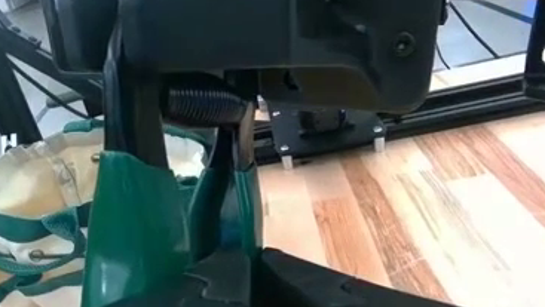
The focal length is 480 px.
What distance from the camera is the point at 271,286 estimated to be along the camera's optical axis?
3.32 inches

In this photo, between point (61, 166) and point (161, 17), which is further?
point (61, 166)

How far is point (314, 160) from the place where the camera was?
0.58m

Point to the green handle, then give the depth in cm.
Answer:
[175, 252], 9.0 cm

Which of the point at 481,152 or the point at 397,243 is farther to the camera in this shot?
the point at 481,152

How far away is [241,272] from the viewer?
3.16 inches

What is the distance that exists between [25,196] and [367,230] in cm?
29.8

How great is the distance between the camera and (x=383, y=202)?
0.48 meters

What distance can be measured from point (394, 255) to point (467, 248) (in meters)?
0.06

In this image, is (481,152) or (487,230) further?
(481,152)

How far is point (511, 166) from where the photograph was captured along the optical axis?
501 mm

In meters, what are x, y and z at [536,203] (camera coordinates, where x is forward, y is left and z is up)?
(0.447, -0.226, -0.045)

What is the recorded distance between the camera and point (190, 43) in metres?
0.10

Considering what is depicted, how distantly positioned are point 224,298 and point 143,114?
0.146 feet

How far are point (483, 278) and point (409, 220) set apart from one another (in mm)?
88

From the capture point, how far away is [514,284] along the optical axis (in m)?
0.37

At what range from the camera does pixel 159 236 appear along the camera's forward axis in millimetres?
87

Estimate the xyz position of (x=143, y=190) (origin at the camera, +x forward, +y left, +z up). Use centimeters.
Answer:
(8.7, 2.4, -0.7)
